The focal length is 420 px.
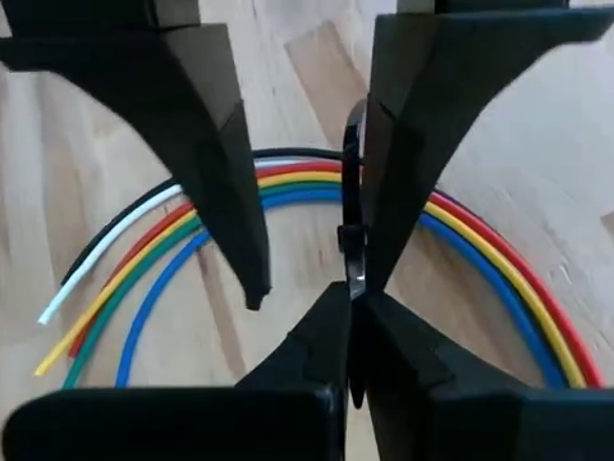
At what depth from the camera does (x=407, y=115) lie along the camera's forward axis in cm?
8.2

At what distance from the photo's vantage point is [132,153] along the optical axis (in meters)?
0.251

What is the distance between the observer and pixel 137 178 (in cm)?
24.5

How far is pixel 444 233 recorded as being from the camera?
18.1 cm

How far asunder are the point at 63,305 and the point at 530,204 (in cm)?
25.0

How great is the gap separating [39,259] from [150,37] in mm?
239

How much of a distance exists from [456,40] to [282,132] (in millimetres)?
164

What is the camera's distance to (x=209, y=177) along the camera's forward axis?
0.090 metres

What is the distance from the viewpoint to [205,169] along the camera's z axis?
0.088 meters

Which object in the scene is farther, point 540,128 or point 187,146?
point 540,128

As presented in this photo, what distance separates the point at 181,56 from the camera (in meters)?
0.068

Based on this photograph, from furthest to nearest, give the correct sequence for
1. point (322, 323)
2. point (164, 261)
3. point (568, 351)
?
point (164, 261), point (568, 351), point (322, 323)

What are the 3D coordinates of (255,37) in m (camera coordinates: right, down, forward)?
(-0.030, -0.113, 0.245)

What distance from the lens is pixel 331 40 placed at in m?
0.228

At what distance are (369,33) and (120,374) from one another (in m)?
0.221

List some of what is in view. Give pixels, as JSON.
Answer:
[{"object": "zip tie", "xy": [352, 192]}]

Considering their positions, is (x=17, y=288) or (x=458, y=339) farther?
(x=17, y=288)

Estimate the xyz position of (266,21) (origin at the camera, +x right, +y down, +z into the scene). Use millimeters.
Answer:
(-24, -124, 246)
